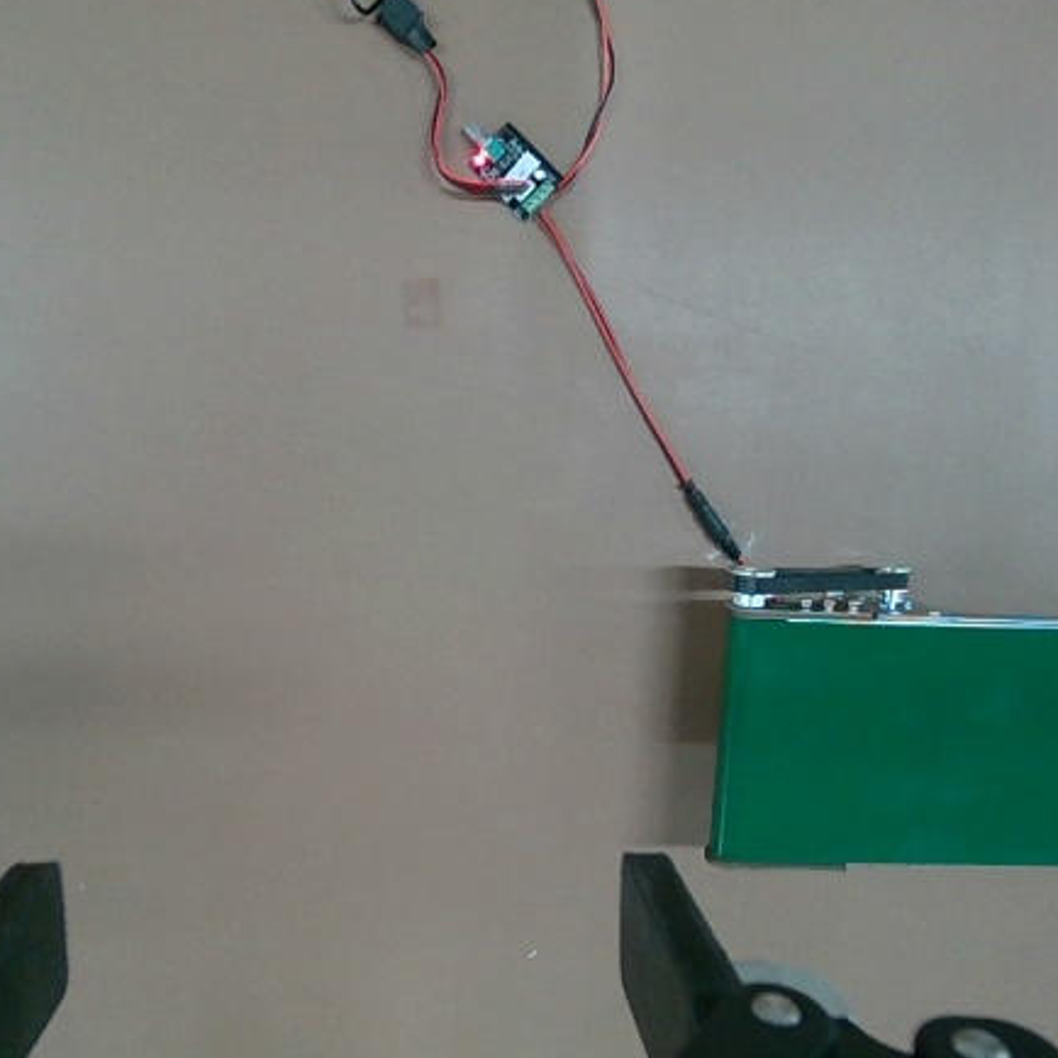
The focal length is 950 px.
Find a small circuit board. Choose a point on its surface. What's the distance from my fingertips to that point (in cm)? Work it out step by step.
Where the fingertips would meet: pixel (348, 879), depth: about 16.4 cm
Small circuit board: pixel (505, 157), depth: about 56.6 cm
Ahead = object depth - fingertip depth = 56.6 - 16.4 = 40.2 cm
Right of the fingertips: about 6.9 cm
Down from the fingertips: about -28.2 cm
Distance = sqrt(ahead^2 + right^2 + down^2) = sqrt(40.2^2 + 6.9^2 + (-28.2)^2) = 49.6 cm
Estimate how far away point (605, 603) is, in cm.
60.9
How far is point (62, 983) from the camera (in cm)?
15.4
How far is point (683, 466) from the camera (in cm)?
59.9
